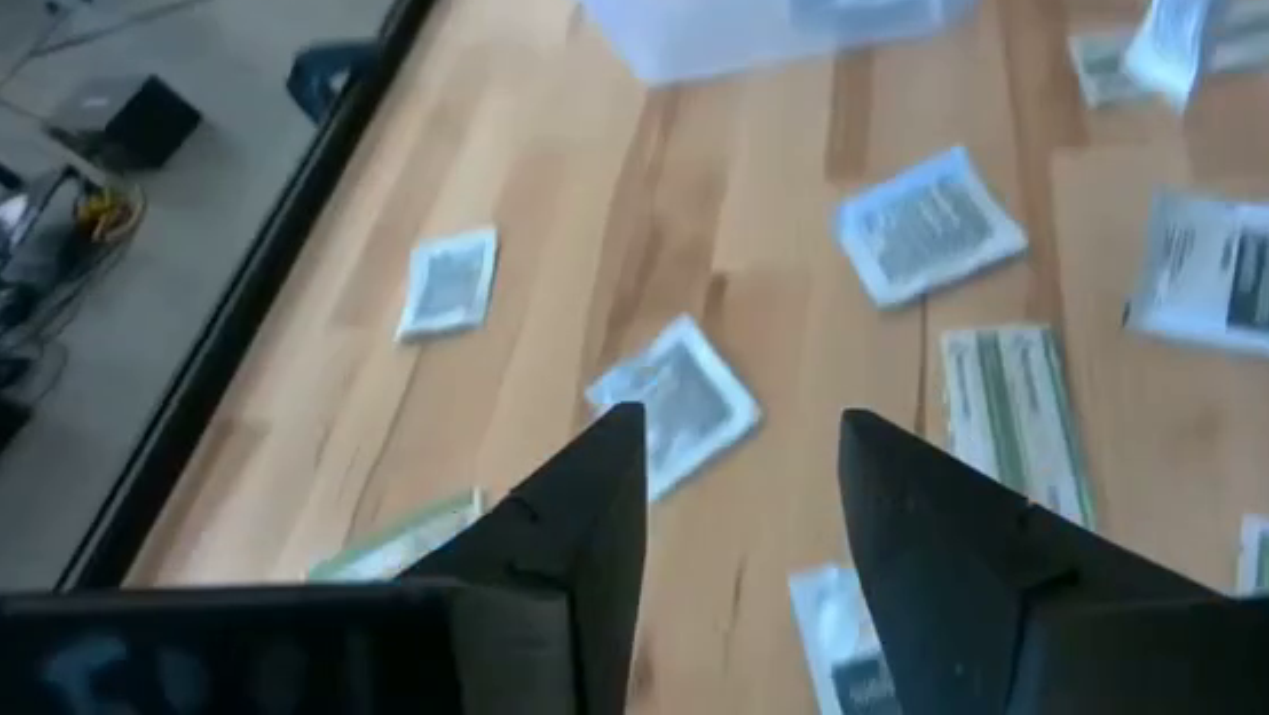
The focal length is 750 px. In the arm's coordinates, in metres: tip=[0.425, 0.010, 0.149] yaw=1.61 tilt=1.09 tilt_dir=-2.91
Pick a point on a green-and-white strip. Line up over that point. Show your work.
Green-and-white strip: pixel (1013, 438)
Spot straight below the gripper: (886, 672)
Error right in the picture ~ 0.049 m
Error up in the picture ~ 0.060 m
Picture right, in the arm's axes = (cos(yaw), sin(yaw)) = (cos(1.61), sin(1.61)) = (-0.039, 0.999)
Picture up, in the arm's axes = (-sin(yaw), cos(yaw)) = (-0.999, -0.039)
Move = error right * picture right + error up * picture up = 0.049 * (-0.039, 0.999) + 0.060 * (-0.999, -0.039) = (-0.062, 0.047) m
New position = tip + move = (0.425, 0.010) + (-0.062, 0.047) = (0.363, 0.057) m
Distance to move = sqrt((-0.062)**2 + 0.047**2) = 0.078 m
Lined up already (within 0.02 m)? 0.078 >= 0.02, so no
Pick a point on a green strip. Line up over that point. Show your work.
Green strip: pixel (988, 347)
Spot straight below the gripper: (886, 672)
Error right in the picture ~ 0.051 m
Error up in the picture ~ 0.092 m
Picture right, in the arm's axes = (cos(yaw), sin(yaw)) = (cos(1.61), sin(1.61)) = (-0.039, 0.999)
Picture up, in the arm's axes = (-sin(yaw), cos(yaw)) = (-0.999, -0.039)
Move = error right * picture right + error up * picture up = 0.051 * (-0.039, 0.999) + 0.092 * (-0.999, -0.039) = (-0.094, 0.047) m
New position = tip + move = (0.425, 0.010) + (-0.094, 0.047) = (0.331, 0.057) m
Distance to move = sqrt((-0.094)**2 + 0.047**2) = 0.105 m
Lined up already (within 0.02 m)? 0.105 >= 0.02, so no
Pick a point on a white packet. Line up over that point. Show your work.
White packet: pixel (1249, 278)
Spot straight below the gripper: (886, 672)
Error right in the picture ~ 0.129 m
Error up in the picture ~ 0.096 m
Picture right, in the arm's axes = (cos(yaw), sin(yaw)) = (cos(1.61), sin(1.61)) = (-0.039, 0.999)
Picture up, in the arm's axes = (-sin(yaw), cos(yaw)) = (-0.999, -0.039)
Move = error right * picture right + error up * picture up = 0.129 * (-0.039, 0.999) + 0.096 * (-0.999, -0.039) = (-0.101, 0.125) m
New position = tip + move = (0.425, 0.010) + (-0.101, 0.125) = (0.324, 0.135) m
Distance to move = sqrt((-0.101)**2 + 0.125**2) = 0.161 m
Lined up already (within 0.02 m)? 0.161 >= 0.02, so no
